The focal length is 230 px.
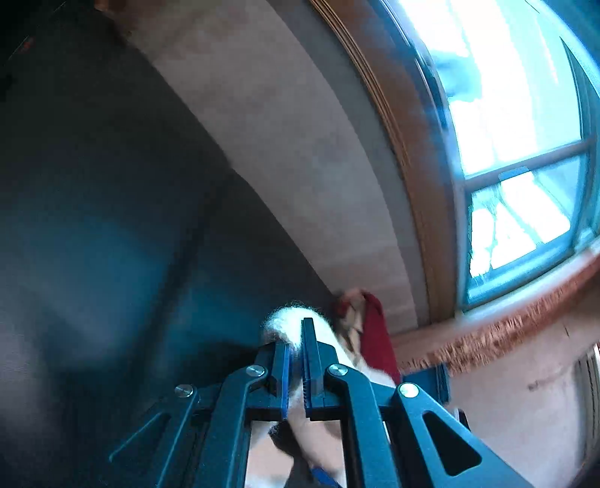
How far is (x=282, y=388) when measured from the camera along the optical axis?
0.07 meters

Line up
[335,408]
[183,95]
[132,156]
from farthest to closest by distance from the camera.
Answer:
[183,95]
[132,156]
[335,408]

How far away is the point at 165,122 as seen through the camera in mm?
268

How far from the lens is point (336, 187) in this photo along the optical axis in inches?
19.80

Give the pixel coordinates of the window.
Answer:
[517,150]

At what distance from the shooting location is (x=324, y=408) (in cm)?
6.5

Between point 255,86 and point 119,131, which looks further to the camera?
point 255,86

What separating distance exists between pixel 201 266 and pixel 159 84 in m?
0.35

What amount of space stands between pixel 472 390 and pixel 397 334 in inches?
27.15

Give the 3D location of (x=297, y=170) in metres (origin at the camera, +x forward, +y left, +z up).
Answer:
(0.476, -0.001, 0.189)

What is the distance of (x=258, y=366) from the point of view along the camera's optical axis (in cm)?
8.1

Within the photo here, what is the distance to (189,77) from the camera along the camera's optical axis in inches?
12.21

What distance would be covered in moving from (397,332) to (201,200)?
0.93 meters

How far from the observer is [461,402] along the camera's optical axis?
0.85 meters

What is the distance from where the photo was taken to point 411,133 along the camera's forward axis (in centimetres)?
41.1

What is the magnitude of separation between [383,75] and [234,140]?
337mm

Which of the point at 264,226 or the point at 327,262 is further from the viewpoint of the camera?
the point at 327,262

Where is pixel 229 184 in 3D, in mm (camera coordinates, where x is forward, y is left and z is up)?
(382, 120, 129)
